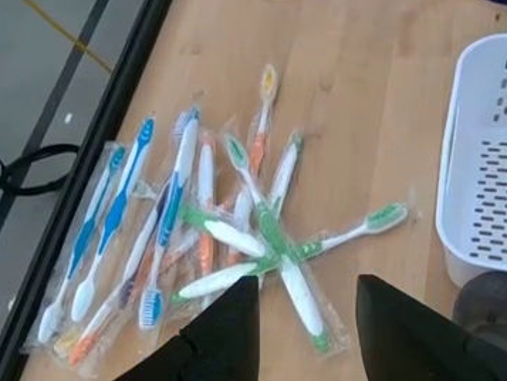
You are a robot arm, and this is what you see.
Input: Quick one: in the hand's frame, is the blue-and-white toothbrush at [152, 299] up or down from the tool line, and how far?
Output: Shift 12.1 centimetres down.
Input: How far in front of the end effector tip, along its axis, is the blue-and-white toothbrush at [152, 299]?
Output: It's 19.8 centimetres.
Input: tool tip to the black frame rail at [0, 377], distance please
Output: My estimate: 34.5 centimetres.
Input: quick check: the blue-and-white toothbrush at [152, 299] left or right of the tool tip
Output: It's left for the blue-and-white toothbrush at [152, 299].
